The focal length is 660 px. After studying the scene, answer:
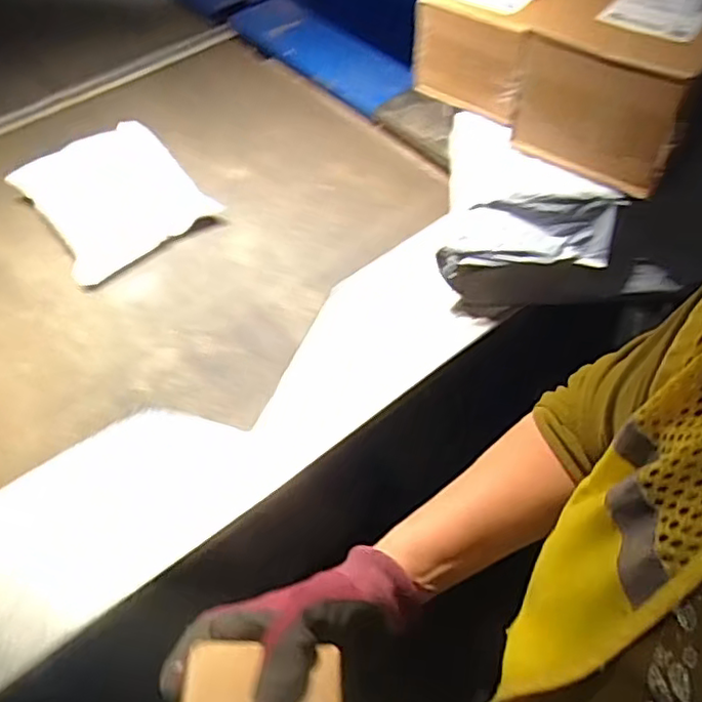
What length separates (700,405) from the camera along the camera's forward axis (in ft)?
0.885

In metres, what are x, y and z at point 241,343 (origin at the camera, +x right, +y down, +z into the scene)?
(-0.117, -0.008, 0.706)

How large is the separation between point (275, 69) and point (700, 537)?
984 millimetres

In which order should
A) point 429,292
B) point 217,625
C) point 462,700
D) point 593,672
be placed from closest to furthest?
point 593,672 → point 217,625 → point 429,292 → point 462,700

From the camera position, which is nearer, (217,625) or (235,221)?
(217,625)

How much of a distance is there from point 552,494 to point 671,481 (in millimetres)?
185

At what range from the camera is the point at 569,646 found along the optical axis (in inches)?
11.81

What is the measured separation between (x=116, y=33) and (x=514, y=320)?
0.950 meters

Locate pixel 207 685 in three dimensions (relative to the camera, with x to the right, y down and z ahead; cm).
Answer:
(-7.8, 18.2, 36.1)

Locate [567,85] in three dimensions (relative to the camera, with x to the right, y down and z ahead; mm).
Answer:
(174, -213, 522)

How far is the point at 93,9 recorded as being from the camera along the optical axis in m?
1.226

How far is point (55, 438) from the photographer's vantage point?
2.130 feet

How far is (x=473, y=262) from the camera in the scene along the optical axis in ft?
1.969

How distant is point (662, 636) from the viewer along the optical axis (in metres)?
0.262

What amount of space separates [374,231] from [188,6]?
0.688 metres

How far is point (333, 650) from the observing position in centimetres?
38.6

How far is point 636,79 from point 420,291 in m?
0.279

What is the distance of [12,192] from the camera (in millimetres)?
880

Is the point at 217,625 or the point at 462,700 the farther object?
the point at 462,700

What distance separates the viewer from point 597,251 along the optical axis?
1.947 ft

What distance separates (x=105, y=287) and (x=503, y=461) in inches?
20.22

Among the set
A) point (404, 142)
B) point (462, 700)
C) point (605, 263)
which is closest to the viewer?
point (605, 263)

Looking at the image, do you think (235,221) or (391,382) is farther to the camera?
(235,221)
